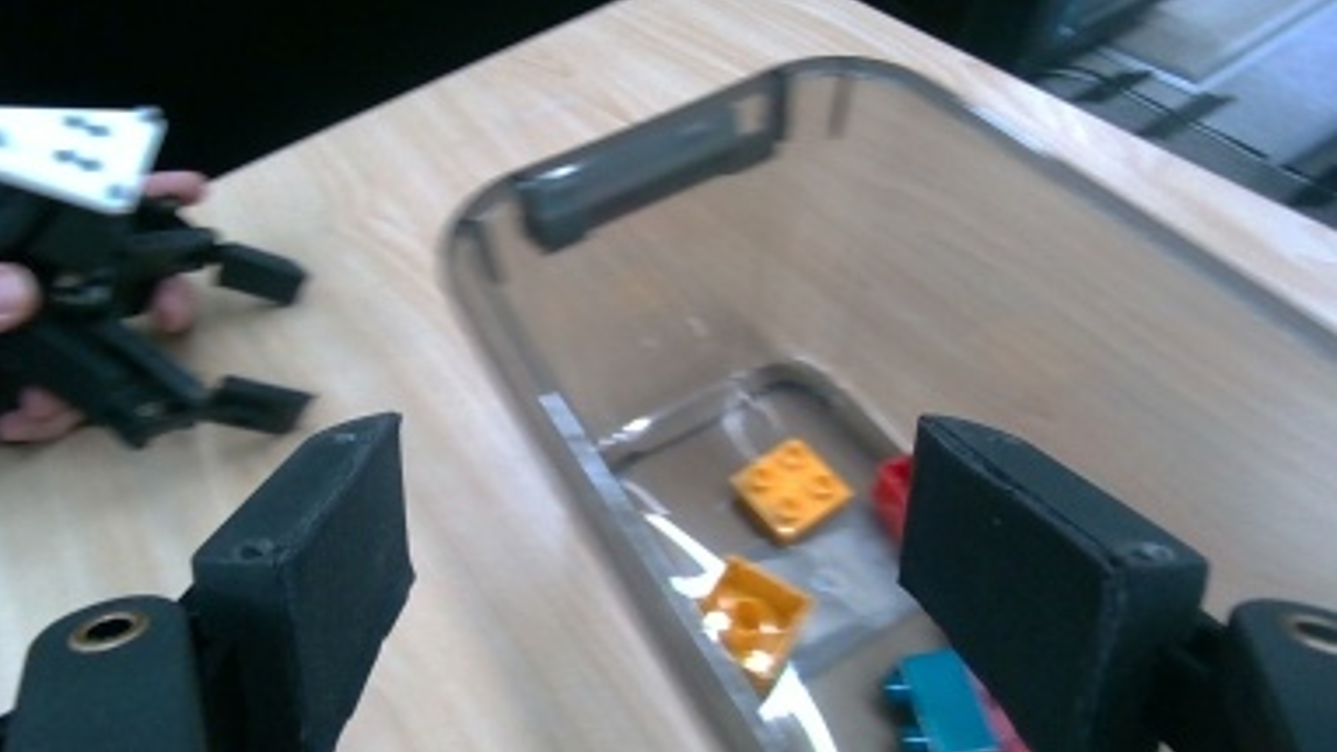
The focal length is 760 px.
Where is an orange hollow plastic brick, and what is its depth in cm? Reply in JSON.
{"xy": [792, 491], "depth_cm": 28.5}
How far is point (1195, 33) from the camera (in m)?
1.51
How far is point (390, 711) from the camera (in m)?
0.27
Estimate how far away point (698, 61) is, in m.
0.48
